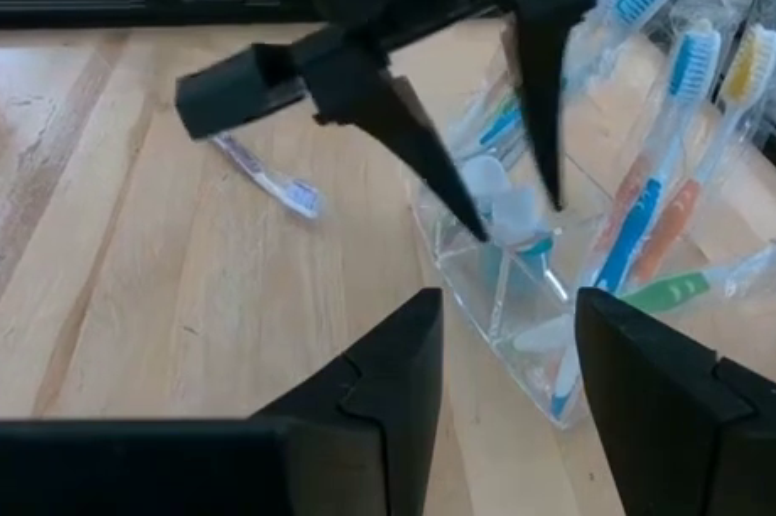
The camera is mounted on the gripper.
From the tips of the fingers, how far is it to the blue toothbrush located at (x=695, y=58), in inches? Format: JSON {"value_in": 6.5}
